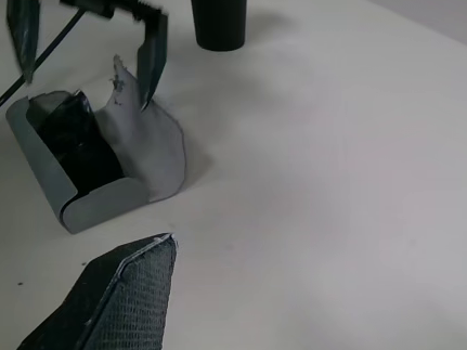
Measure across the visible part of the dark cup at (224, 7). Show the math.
Actual size ≈ 6.4 cm
Opposite edges: (192, 7), (246, 7)
Size in the image = 246 - 192 = 54 px
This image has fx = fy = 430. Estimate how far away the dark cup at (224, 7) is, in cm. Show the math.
Depth = focal length × actual size / size in the image = 430 × 6.4 / 54 = 51.0 cm
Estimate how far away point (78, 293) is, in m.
0.068
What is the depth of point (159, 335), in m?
0.088
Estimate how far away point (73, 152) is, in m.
0.318
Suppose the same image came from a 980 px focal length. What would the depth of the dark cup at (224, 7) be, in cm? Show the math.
Depth = focal length × actual size / size in the image = 980 × 6.4 / 54 = 116.1 cm
